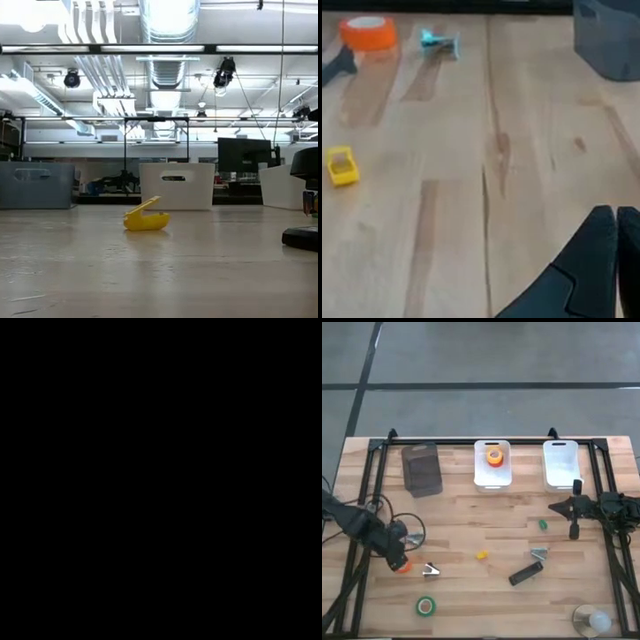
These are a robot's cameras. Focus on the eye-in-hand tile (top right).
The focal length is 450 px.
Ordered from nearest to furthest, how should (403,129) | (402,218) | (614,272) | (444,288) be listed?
(614,272), (444,288), (402,218), (403,129)

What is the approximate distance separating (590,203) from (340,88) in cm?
28.8

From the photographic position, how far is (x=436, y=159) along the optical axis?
377mm

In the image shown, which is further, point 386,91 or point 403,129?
point 386,91

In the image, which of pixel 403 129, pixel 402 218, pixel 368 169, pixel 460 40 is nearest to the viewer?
pixel 402 218

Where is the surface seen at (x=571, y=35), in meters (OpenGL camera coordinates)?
(0.125, 0.171, -0.617)

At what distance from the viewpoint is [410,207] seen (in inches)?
13.02

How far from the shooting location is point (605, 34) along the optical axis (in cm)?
47.7

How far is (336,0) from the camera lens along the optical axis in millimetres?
701

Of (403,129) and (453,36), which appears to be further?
(453,36)

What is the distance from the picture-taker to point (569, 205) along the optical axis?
1.056ft

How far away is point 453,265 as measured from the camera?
0.926 ft

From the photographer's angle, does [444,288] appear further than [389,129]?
No

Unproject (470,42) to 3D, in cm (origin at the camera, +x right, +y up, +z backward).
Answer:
(-1.1, 14.9, -59.7)

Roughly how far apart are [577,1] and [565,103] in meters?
0.161

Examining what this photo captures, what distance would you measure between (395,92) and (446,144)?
115 millimetres

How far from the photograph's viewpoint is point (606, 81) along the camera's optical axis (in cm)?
49.1

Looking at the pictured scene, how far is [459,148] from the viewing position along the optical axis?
390 millimetres

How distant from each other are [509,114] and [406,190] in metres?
0.136

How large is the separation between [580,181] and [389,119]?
187mm

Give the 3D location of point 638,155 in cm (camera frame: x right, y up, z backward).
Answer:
(13.3, 0.3, -37.1)

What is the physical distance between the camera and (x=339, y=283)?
0.278 metres

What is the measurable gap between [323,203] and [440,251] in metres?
0.096
